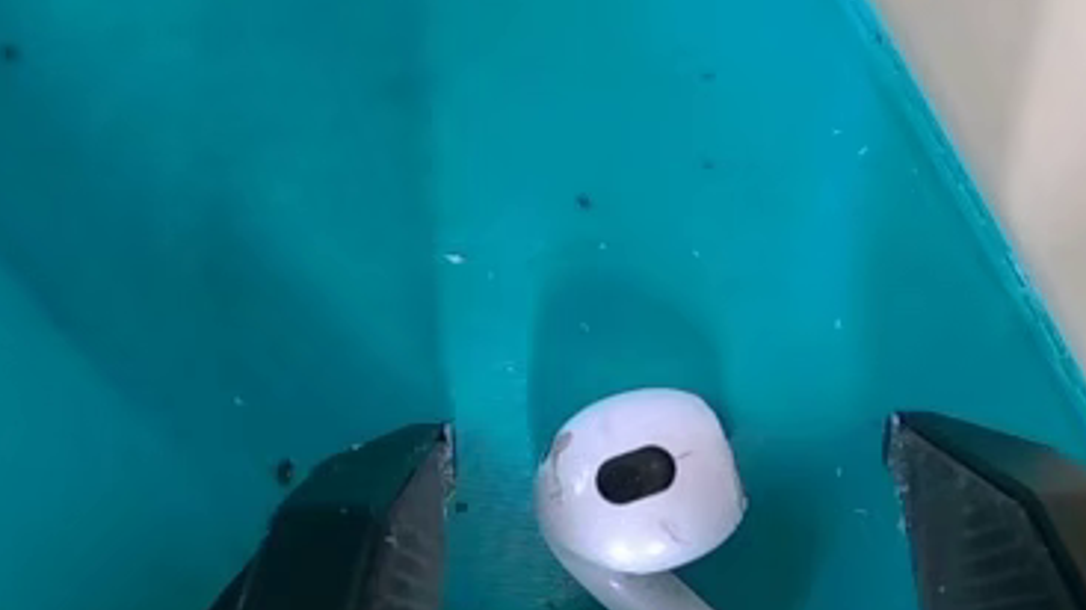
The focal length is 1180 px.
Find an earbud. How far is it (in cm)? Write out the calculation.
Pixel: (637, 478)
Edge pixels: (553, 547), (724, 540)
Span in the image = √((724 − 553)² + (547 − 540)²) = 171 px
True span ≈ 1.5 cm
Distance = focal length × true span / span in the image = 1180 × 1.5 / 171 = 10.4 cm
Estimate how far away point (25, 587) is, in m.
0.075
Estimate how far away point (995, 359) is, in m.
0.108
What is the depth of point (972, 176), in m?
0.108
